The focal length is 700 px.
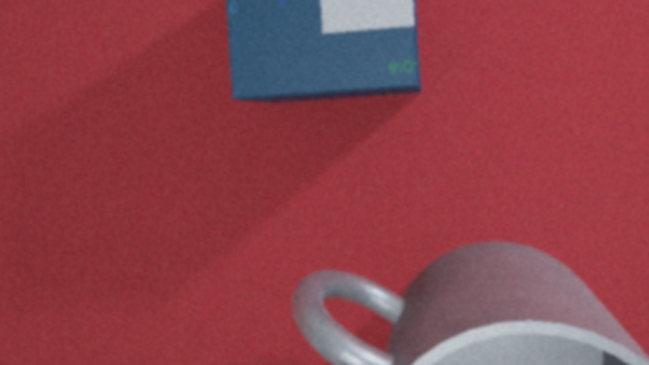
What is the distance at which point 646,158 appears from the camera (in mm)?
276

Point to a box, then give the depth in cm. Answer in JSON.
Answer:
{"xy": [322, 11], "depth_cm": 23.2}

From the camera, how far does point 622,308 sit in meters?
0.283

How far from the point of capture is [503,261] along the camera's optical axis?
24.9 centimetres

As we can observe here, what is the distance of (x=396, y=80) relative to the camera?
23.0 centimetres

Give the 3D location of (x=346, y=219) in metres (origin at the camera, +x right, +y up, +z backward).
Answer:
(0.009, -0.015, -0.297)

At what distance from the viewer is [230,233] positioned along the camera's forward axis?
0.306 m

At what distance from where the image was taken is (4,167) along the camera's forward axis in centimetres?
32.0

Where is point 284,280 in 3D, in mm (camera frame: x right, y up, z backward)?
(-17, -42, -304)

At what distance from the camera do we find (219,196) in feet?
1.001

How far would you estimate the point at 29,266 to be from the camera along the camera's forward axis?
32.3cm
